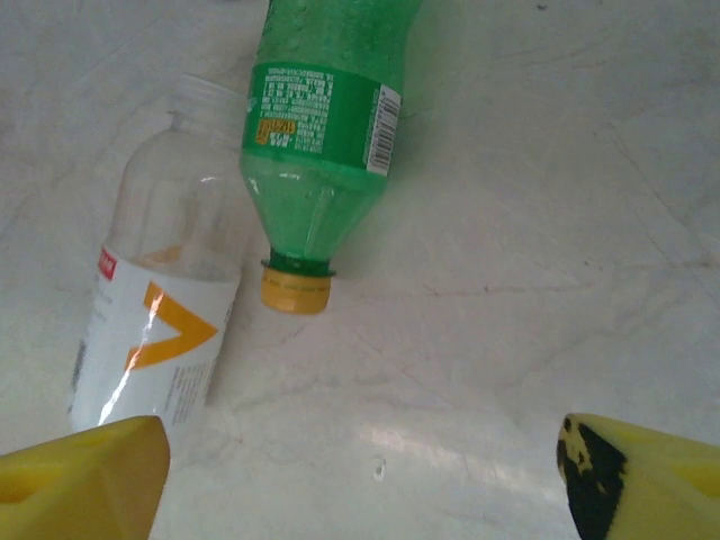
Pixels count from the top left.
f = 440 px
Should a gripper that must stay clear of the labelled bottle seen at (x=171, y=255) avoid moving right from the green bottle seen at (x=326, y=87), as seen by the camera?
no
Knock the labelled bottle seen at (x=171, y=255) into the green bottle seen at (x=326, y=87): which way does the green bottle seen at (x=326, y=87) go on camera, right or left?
right
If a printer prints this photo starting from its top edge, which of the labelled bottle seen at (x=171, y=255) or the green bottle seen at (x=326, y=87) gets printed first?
the green bottle
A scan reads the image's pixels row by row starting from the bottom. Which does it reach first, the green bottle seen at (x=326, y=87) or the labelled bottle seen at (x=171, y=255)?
the labelled bottle
